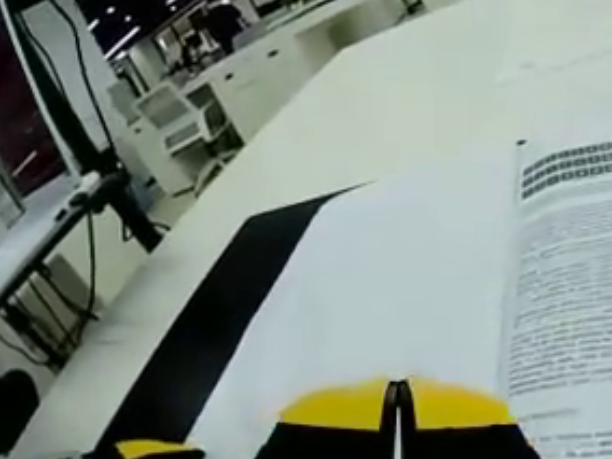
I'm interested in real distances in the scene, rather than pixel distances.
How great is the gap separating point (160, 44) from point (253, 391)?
5.870 m

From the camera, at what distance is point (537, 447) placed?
0.135 m

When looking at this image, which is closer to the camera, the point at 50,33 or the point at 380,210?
the point at 380,210

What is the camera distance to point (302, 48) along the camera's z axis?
2.498m

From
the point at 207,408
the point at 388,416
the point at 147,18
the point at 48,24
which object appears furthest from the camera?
the point at 147,18

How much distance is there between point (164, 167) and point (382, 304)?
11.099 feet

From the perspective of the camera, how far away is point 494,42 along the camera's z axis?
21.15 inches

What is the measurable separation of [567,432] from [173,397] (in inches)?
10.15

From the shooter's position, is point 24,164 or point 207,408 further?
point 24,164

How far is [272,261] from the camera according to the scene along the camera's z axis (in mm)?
383

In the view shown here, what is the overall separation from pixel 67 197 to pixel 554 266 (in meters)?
0.466

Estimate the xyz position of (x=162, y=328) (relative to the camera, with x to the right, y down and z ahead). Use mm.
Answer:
(-134, 92, 400)

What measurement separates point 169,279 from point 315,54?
95.19 inches

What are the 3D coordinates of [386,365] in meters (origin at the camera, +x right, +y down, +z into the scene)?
(0.038, 0.067, 0.215)

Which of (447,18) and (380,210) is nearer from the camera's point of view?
(380,210)

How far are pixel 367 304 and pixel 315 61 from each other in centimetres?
257.1

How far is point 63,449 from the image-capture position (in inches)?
12.89

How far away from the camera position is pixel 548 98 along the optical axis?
342 millimetres

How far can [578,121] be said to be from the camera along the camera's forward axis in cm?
27.1

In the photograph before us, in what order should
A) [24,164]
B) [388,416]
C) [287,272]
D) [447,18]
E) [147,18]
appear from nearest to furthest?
[388,416], [287,272], [24,164], [447,18], [147,18]

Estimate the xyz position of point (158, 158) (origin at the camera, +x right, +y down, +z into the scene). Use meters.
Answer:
(-1.156, -0.522, 3.375)

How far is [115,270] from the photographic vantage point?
189.6 cm

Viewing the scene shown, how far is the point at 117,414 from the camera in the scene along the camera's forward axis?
32.5cm
